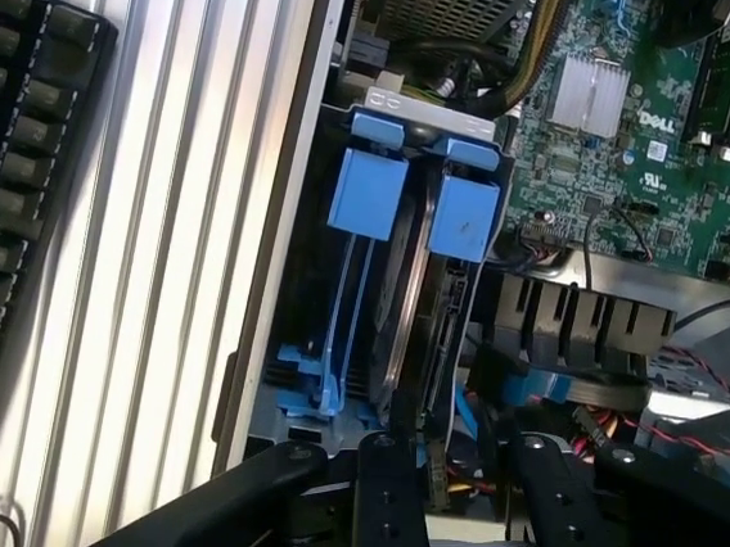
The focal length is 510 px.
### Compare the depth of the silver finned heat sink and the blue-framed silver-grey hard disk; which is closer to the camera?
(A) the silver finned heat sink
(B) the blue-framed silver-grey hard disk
(B) the blue-framed silver-grey hard disk

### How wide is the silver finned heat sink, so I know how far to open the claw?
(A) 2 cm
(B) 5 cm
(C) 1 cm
(B) 5 cm

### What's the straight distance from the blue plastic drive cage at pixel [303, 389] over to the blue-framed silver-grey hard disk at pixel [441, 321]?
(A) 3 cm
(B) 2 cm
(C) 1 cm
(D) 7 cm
(D) 7 cm

